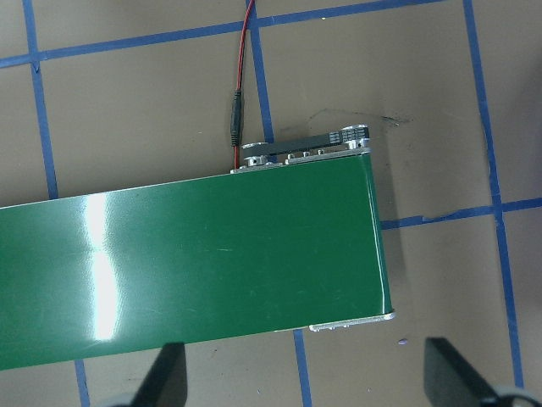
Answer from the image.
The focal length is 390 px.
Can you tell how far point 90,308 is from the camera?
roughly 367 mm
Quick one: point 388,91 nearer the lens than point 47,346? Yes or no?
no
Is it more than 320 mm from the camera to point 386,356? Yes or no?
yes
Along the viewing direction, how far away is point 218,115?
roughly 429 mm
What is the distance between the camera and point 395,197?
roughly 432 mm
